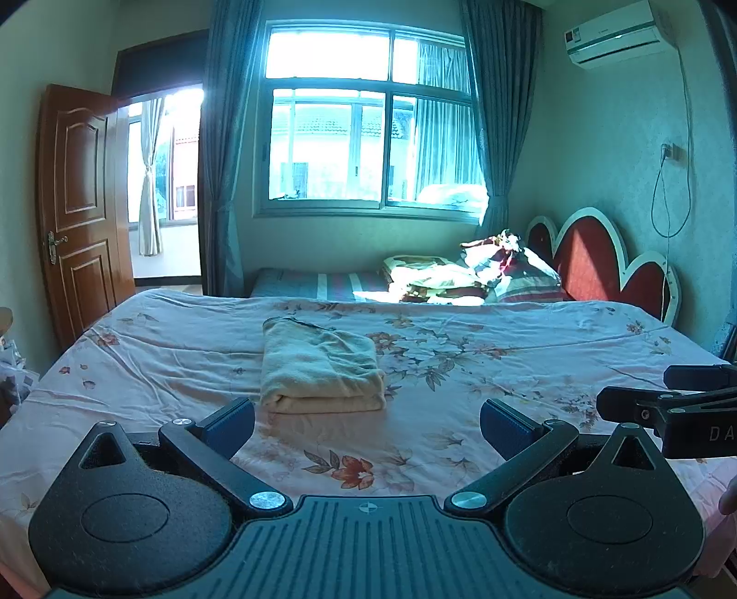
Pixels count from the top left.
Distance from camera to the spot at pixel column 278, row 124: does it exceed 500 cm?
no

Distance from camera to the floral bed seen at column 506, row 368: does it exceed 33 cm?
yes

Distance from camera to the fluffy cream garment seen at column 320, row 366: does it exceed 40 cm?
yes

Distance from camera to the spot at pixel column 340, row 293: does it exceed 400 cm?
no

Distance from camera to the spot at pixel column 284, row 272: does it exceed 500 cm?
no

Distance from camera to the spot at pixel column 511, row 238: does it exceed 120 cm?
yes

